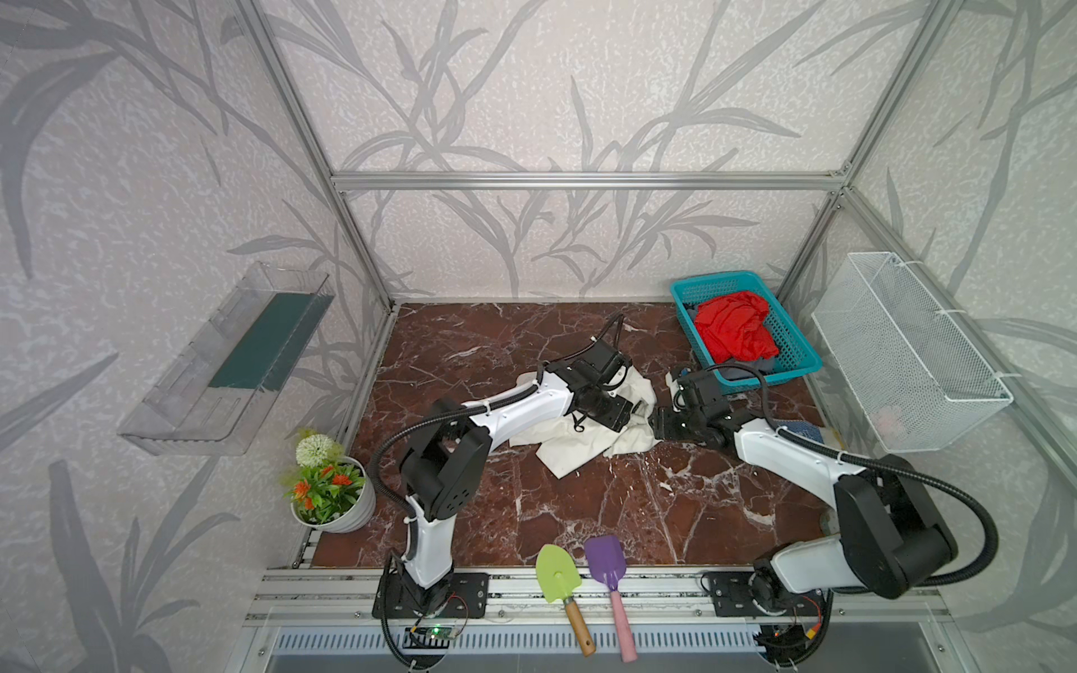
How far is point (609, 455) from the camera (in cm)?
92.2
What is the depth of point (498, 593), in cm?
76.4
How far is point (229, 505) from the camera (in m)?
0.70
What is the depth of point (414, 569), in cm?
61.9
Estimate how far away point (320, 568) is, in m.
0.80
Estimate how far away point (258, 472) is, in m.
0.77
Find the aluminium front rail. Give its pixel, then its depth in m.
(276, 596), 0.763 m
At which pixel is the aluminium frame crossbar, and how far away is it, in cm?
(804, 181), 97.4 cm
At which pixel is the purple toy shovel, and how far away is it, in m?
(606, 554), 0.790 m
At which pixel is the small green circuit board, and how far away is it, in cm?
(428, 637), 72.3 cm
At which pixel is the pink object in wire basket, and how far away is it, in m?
(885, 419), 0.757 m
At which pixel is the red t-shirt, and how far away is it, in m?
(731, 328), 1.031 m
